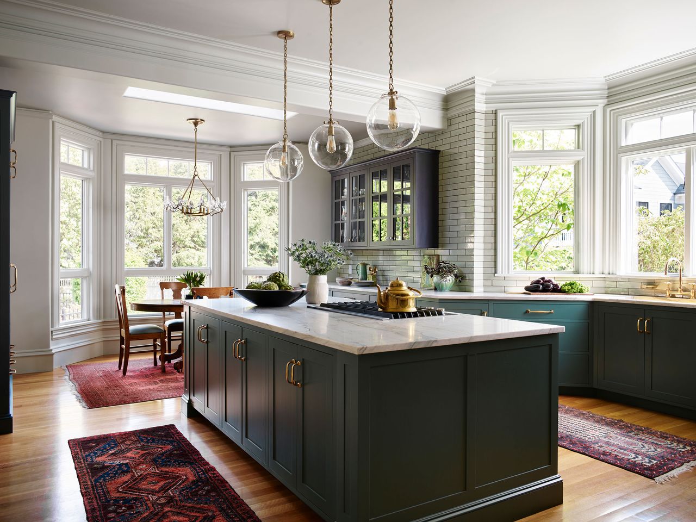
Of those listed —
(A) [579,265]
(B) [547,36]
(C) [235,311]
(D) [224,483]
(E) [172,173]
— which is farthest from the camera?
(E) [172,173]

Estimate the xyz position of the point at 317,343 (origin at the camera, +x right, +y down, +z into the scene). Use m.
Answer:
(-0.14, 0.37, 2.32)

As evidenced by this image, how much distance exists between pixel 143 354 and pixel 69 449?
3722 millimetres

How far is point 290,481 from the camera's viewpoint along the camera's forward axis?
2578 mm

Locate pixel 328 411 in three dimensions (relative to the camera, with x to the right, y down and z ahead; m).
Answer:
(-0.09, 0.65, 2.25)

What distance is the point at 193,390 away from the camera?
4.07 m

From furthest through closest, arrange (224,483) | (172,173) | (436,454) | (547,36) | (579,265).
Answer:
1. (172,173)
2. (579,265)
3. (547,36)
4. (224,483)
5. (436,454)

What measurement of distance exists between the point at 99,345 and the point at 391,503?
5919 millimetres

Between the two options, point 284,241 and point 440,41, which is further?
point 284,241

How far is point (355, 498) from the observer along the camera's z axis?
206cm

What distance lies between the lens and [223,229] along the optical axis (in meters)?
7.73

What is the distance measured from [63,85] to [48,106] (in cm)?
99

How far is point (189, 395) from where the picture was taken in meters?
4.15

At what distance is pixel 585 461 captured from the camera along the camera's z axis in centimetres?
324

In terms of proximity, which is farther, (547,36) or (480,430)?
(547,36)

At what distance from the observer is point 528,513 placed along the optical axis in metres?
2.54

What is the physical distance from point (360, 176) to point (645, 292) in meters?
3.51

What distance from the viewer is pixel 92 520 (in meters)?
2.46

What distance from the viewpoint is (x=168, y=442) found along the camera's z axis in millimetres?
3510

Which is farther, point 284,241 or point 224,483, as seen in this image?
point 284,241

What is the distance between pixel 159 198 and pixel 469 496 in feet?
20.9

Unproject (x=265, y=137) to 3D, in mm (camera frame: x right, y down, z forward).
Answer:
(-1150, -1726, 7211)

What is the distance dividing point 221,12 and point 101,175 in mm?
4001
